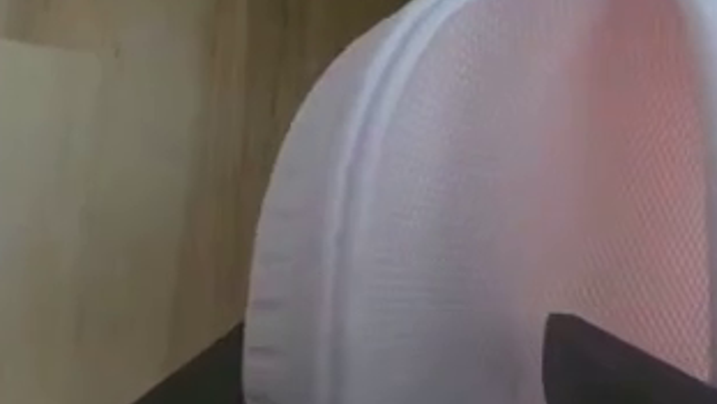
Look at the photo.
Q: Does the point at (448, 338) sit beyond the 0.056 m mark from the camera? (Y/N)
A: Y
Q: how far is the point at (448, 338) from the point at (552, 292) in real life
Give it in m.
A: The estimated distance from the point at (448, 338) to the point at (552, 292) is 0.018 m.
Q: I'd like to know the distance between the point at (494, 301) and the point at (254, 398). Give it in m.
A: Measured in 3D, the distance from the point at (494, 301) to the point at (254, 398) is 0.033 m.
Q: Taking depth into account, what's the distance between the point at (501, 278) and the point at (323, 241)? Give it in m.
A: Going straight from the point at (501, 278) to the point at (323, 241) covers 0.027 m.
